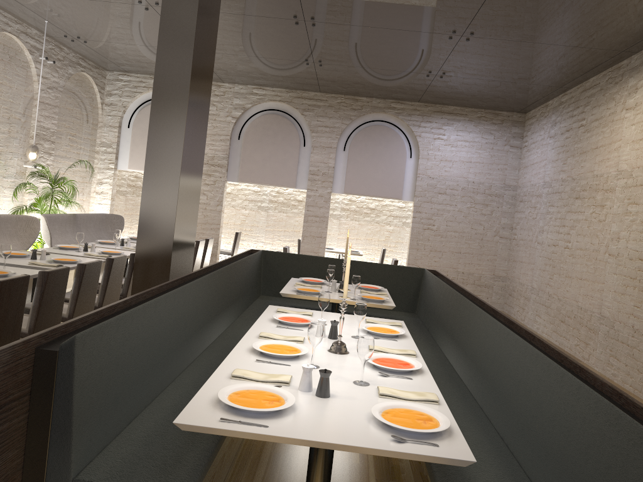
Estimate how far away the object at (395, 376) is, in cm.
289.6
